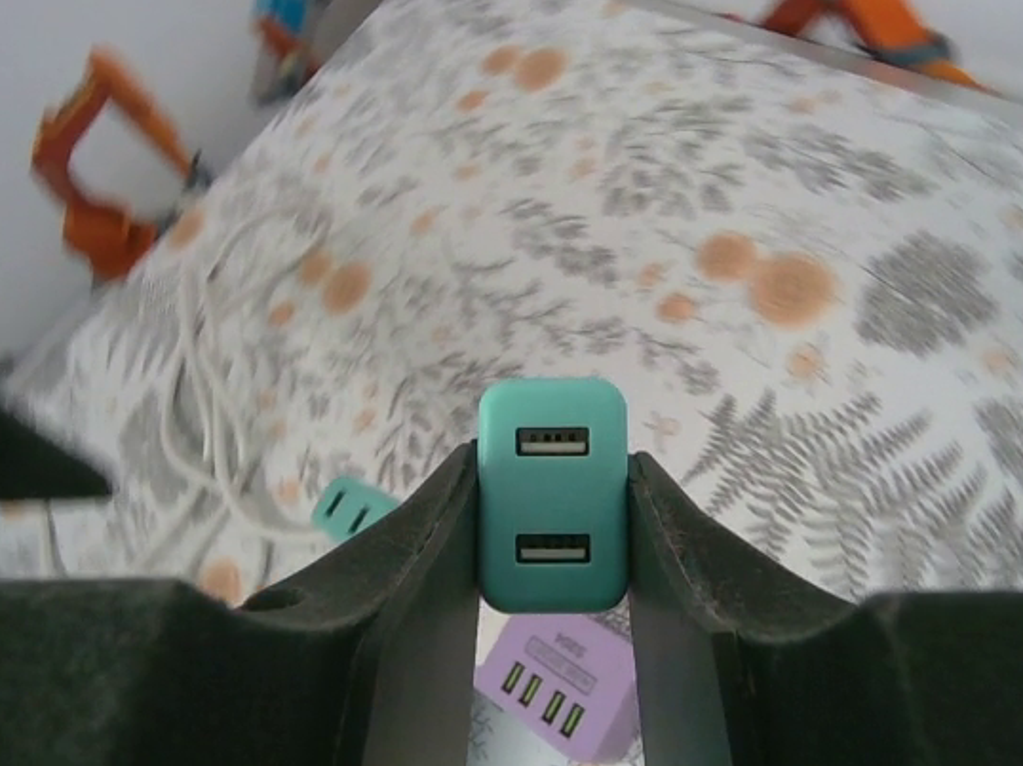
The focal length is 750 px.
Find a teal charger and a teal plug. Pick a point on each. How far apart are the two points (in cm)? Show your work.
Teal charger: at (550, 434), depth ≈ 12.7 cm
Teal plug: at (352, 506), depth ≈ 32.2 cm
Offset in the image plane ≈ 10.1 cm
Depth offset = 32.2 − 12.7 = 19.5 cm
Straight-line distance = √(offset in the image plane² + depth offset²) = √(10.1² + 19.5²) = 22.0 cm
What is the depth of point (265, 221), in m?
0.583
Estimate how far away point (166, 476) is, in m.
0.499
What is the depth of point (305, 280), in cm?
52.9
